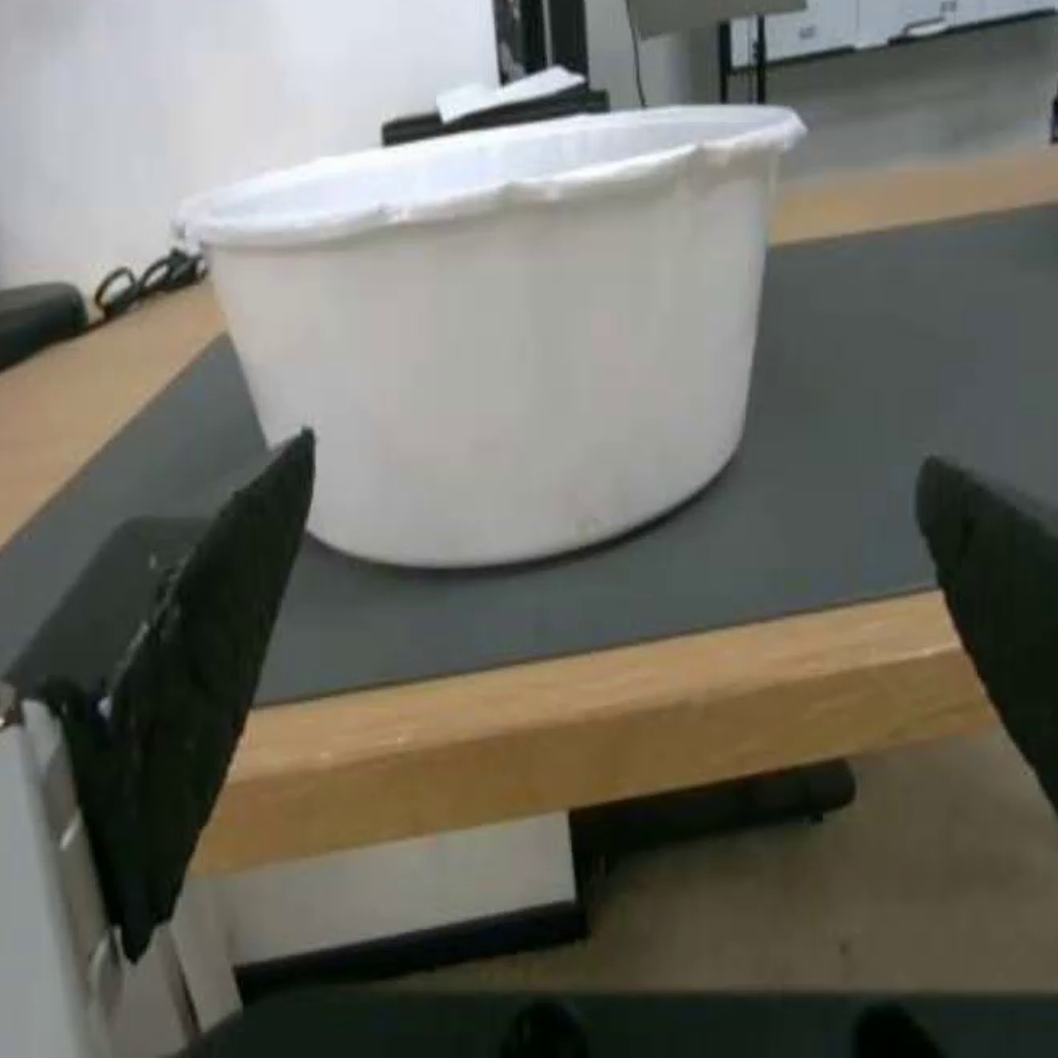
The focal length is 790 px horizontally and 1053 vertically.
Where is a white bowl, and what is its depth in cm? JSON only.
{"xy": [501, 319], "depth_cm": 21.9}
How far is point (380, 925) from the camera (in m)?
1.063
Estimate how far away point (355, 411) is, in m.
0.236
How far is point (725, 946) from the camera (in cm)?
106.8
